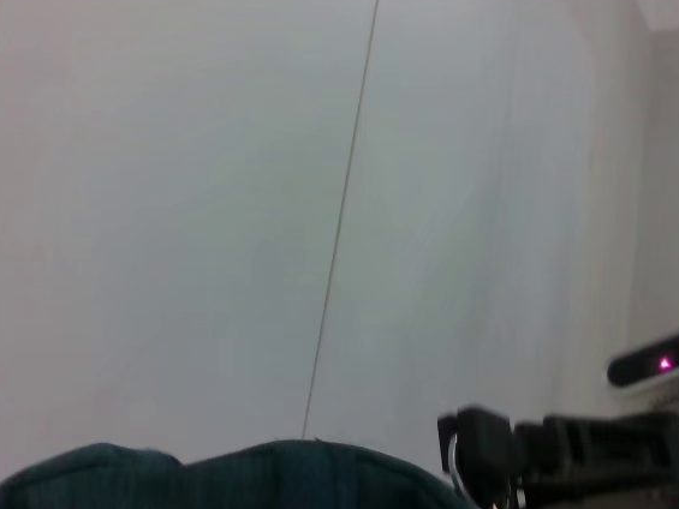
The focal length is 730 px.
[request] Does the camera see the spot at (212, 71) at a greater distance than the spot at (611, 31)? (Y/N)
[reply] N
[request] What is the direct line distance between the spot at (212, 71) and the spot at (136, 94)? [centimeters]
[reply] roughly 7.7 cm
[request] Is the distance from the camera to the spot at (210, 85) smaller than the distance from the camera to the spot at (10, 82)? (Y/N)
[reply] N
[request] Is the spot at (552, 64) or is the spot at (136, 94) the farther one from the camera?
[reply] the spot at (552, 64)
